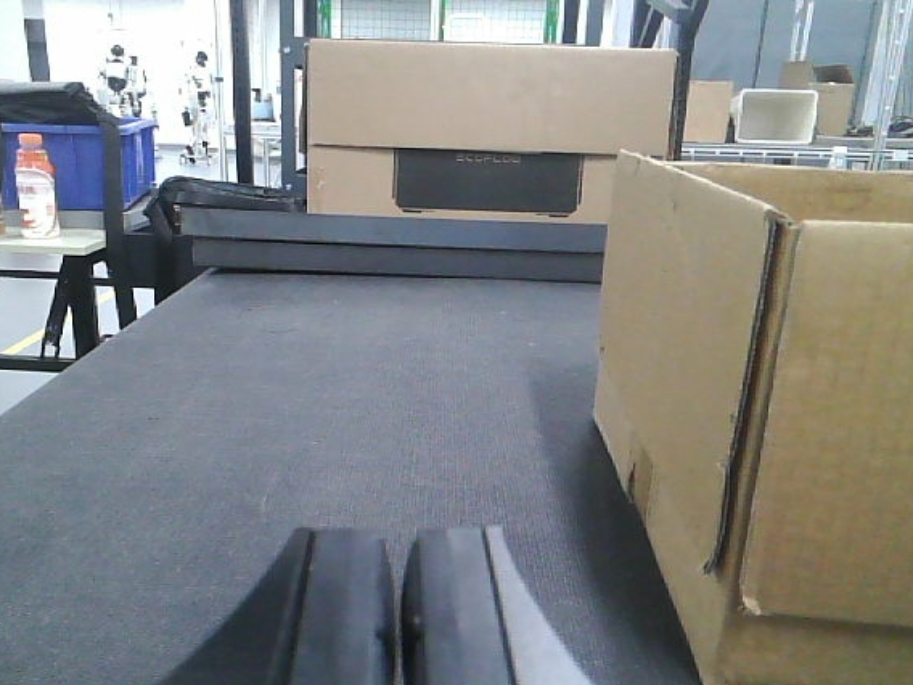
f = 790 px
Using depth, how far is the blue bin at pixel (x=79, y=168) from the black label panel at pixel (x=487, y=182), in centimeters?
About 77.3 cm.
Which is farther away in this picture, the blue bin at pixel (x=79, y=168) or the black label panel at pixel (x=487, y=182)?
The blue bin.
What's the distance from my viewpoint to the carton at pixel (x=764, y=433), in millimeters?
About 278 mm.
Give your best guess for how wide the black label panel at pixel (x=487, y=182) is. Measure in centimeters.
About 7.1 cm.
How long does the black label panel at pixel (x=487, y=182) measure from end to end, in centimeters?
About 23.2 cm.
